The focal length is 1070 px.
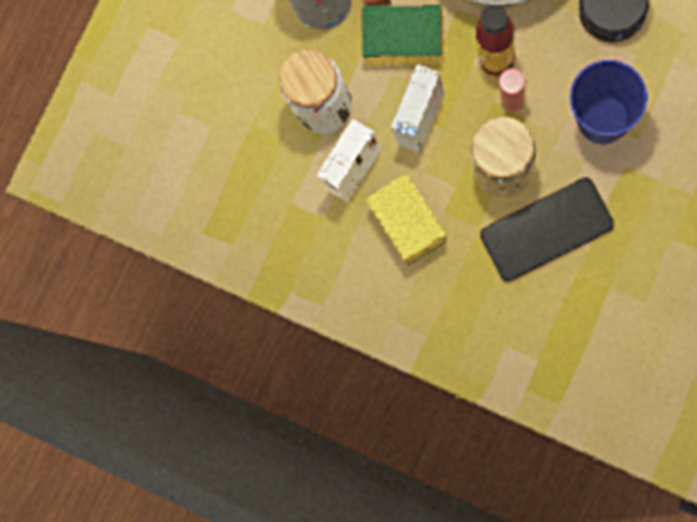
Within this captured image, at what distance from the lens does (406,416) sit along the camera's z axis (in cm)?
200.7

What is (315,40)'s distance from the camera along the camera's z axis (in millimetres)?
1373

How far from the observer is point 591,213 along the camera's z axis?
127.1 centimetres

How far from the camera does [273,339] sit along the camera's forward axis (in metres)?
2.075

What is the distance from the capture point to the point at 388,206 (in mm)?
1280

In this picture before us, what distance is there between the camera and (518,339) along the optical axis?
49.88 inches
